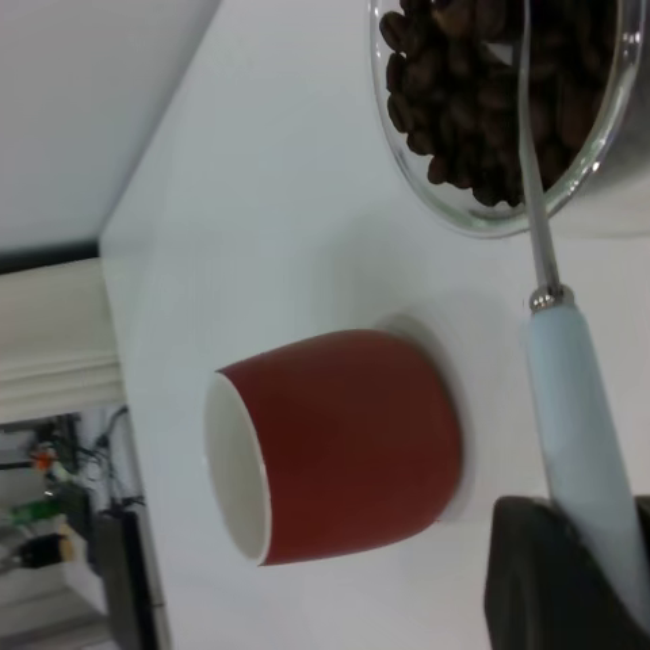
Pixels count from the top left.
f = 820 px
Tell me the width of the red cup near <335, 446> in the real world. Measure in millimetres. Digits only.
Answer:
111
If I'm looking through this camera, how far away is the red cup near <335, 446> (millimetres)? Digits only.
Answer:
309
